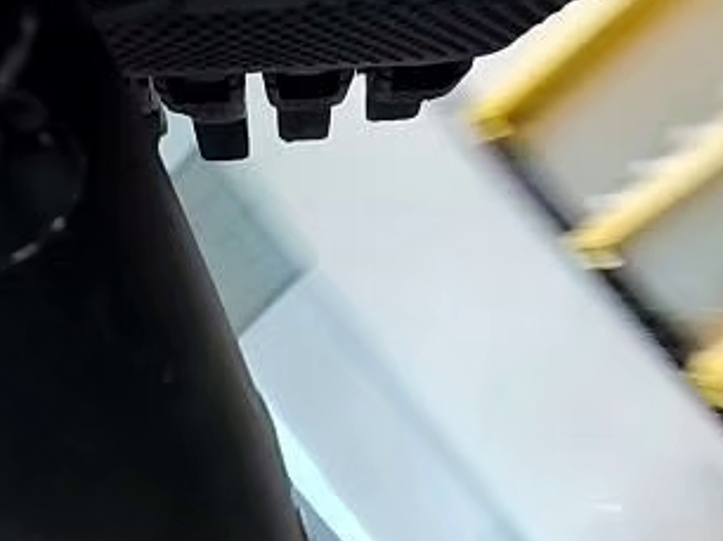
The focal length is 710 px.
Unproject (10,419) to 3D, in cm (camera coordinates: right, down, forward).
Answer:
(-2.8, 1.2, 5.2)

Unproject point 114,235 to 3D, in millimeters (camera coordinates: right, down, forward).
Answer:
(-18, -3, 52)

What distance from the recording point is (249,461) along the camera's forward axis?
0.065 meters

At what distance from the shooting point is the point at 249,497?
0.065m

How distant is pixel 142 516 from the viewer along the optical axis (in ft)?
0.194

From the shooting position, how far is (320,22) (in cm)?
6.5

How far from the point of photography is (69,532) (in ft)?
0.190

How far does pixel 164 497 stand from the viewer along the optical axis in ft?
0.194

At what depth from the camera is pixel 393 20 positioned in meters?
0.066

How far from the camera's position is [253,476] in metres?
0.065

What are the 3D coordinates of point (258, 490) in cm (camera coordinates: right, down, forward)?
(-1.0, 2.1, 6.6)

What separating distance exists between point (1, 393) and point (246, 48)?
1.53 inches

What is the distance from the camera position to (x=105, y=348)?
53 mm
